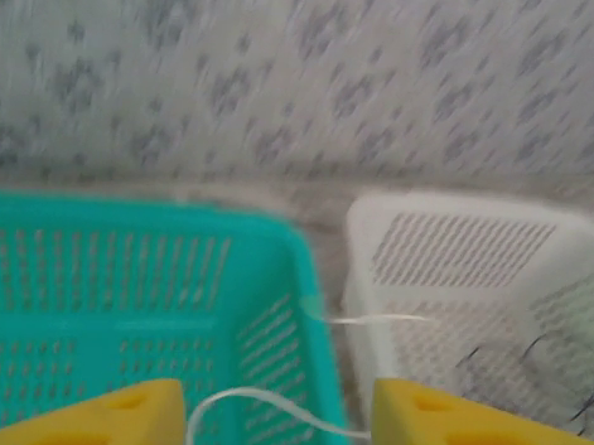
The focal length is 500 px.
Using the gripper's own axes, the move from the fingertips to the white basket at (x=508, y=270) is 216 mm to the right, 166 mm down and 324 mm forward.
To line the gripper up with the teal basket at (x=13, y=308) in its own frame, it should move 179 mm to the left and 127 mm down.
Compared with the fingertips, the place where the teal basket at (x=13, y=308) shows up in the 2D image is higher.
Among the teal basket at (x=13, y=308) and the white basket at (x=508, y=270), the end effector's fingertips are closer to the teal basket.
